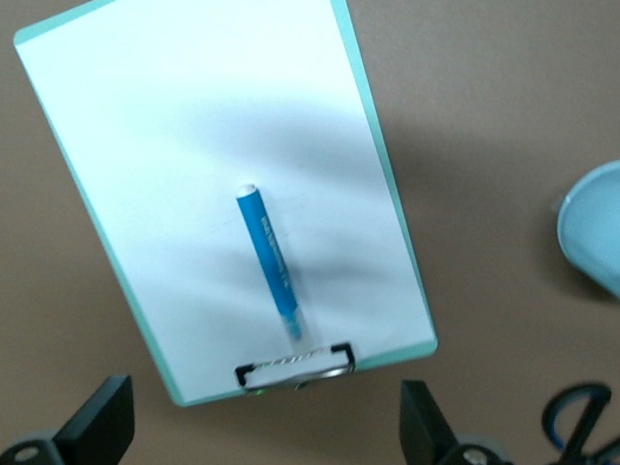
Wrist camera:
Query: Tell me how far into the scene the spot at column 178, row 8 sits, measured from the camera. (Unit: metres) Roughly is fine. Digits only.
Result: 0.29
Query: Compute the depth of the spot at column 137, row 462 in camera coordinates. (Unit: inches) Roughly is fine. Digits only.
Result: 16
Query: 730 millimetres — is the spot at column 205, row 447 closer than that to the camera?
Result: yes
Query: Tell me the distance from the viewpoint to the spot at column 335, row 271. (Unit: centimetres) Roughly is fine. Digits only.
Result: 34
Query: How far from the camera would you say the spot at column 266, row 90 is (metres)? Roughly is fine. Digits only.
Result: 0.30
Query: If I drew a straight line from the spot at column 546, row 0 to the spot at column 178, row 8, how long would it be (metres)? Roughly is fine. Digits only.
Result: 0.23
